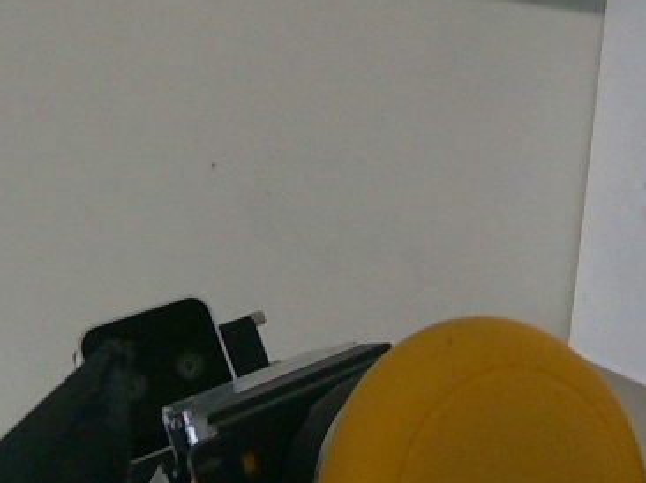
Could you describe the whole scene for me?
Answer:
A plain, pale surface with a couple of tiny dark specks fills most of the view. Along the bottom are black and metallic parts beside a large, smooth, rounded yellow object, and a white panel stands at the right.
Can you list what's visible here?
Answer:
Yellow rounded object, black and metallic parts, pale surface, white panel
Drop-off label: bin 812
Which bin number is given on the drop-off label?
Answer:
The drop-off label gives bin 812.
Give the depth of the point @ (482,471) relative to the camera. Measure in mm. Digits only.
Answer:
71
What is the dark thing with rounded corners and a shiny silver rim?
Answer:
It looks like a flat black device or plate with a silver edge, though I can't tell exactly what it is.
